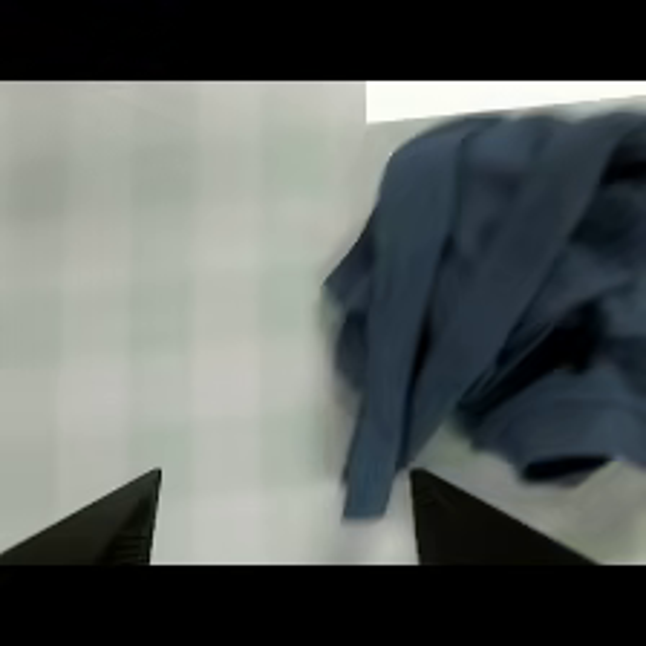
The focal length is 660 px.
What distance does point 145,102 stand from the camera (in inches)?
16.81

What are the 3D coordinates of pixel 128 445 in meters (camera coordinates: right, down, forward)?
(-0.088, 0.050, 0.380)

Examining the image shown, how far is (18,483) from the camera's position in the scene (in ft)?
1.247

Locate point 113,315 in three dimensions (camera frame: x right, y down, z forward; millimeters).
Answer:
(-100, -26, 397)

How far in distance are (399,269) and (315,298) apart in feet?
0.184

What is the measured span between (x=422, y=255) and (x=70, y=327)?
0.210 m

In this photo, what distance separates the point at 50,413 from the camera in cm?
38.7

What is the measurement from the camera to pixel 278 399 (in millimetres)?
381

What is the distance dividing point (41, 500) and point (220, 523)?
0.104m

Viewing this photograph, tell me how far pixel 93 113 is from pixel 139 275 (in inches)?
4.56

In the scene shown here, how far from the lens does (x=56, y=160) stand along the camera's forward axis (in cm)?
42.1

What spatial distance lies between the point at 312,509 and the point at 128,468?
0.353ft

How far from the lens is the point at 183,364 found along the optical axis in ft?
1.275

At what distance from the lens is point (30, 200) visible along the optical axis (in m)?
0.417

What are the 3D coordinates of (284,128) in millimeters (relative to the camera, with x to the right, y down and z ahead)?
(2, -146, 417)

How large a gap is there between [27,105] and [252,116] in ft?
0.483

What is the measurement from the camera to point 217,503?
0.371 meters

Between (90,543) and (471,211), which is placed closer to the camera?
(90,543)

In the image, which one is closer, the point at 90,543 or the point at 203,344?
the point at 90,543

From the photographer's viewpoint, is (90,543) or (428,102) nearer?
(90,543)

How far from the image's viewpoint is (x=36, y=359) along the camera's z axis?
393 mm
